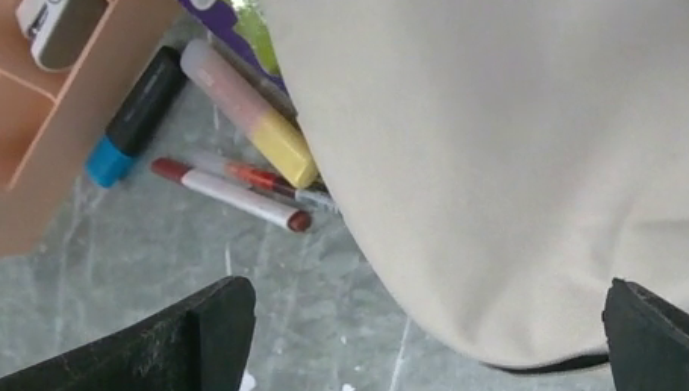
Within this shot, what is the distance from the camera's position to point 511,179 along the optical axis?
0.225m

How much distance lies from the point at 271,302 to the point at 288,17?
20.2 cm

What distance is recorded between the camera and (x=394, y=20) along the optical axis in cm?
22.5

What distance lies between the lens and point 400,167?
234 millimetres

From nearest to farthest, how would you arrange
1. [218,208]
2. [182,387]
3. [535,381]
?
[182,387] < [535,381] < [218,208]

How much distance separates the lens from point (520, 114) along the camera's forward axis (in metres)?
0.223

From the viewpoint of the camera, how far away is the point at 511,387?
31.8cm

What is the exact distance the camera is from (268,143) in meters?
0.374

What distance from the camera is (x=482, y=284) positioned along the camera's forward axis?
9.05 inches

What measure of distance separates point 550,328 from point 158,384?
0.154 m

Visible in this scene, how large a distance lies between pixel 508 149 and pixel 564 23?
0.048 meters

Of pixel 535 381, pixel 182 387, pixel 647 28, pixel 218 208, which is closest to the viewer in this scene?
pixel 182 387

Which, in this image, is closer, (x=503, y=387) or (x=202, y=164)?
(x=503, y=387)

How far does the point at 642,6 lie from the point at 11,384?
8.25 inches

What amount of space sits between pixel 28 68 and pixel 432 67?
31.3cm

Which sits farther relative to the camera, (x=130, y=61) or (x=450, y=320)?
(x=130, y=61)

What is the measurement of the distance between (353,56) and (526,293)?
104 mm

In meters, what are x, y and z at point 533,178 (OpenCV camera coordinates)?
(0.067, -0.006, 0.224)

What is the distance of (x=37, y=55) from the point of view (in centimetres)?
42.7

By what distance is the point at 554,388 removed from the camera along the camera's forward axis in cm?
30.4

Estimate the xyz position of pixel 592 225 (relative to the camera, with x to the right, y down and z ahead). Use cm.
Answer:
(8.7, 1.0, 22.0)

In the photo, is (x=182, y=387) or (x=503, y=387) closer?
(x=182, y=387)

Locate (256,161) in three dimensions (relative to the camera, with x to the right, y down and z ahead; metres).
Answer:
(-0.050, -0.020, 0.403)
